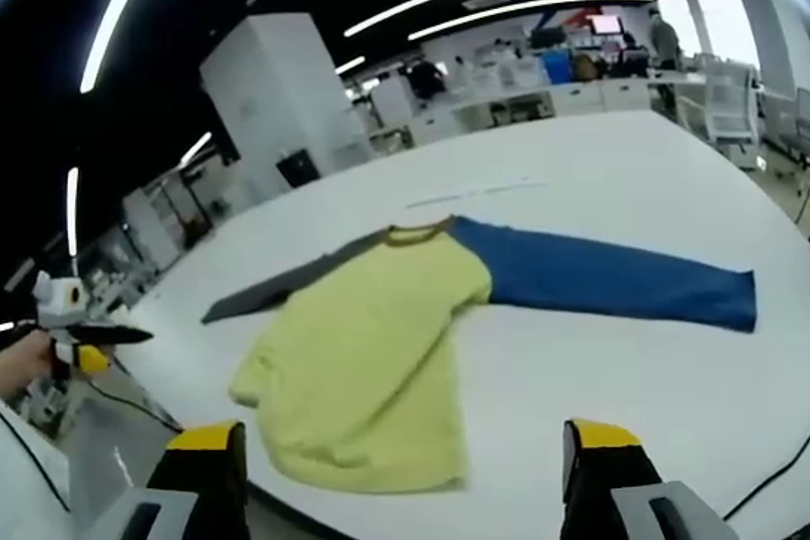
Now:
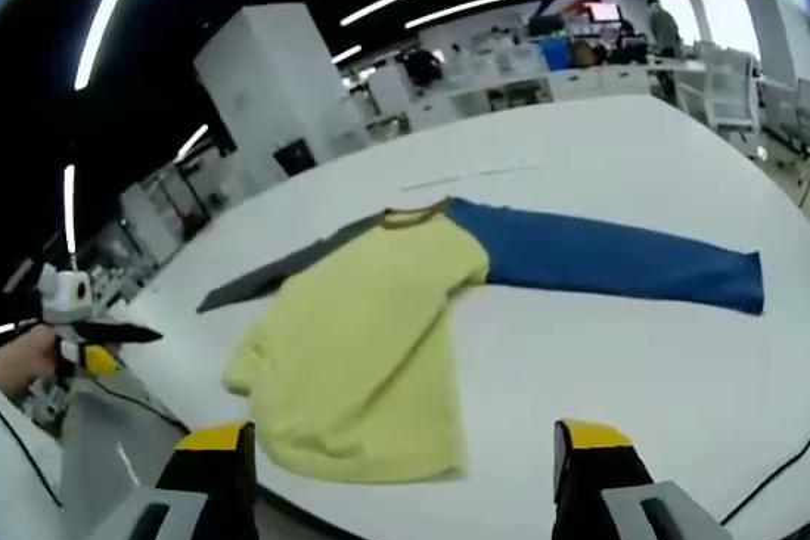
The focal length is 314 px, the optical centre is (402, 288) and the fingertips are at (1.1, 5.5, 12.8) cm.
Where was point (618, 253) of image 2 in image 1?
[616, 273]
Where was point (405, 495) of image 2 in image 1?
[410, 504]
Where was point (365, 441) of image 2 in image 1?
[372, 453]
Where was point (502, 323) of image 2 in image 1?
[504, 342]
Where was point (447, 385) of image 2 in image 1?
[451, 403]
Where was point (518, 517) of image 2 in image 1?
[520, 525]
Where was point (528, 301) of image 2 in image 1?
[530, 321]
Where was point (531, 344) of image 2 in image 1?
[532, 362]
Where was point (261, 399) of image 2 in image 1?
[270, 410]
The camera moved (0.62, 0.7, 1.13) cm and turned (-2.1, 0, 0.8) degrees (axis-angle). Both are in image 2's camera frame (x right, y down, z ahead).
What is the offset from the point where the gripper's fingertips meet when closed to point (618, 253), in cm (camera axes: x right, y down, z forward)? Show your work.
In image 1: (616, 273)
Lens distortion: too large to triangulate
Estimated depth: about 26.2 cm
Right of the camera: about 21.9 cm
Down from the camera: about -3.6 cm
From the fingertips = (right, down, depth) - fingertips = (21.9, -3.6, 26.2) - (1.1, 5.5, 12.8) = (20.8, -9.1, 13.4) cm
Between the fingers? no
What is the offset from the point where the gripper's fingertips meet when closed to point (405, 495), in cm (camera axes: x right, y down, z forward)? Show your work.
In image 1: (410, 504)
Lens distortion: too large to triangulate
Estimated depth: about 18.1 cm
Right of the camera: about 0.2 cm
Down from the camera: about 14.2 cm
From the fingertips = (right, down, depth) - fingertips = (0.2, 14.2, 18.1) - (1.1, 5.5, 12.8) = (-0.9, 8.7, 5.3) cm
Between the fingers? no
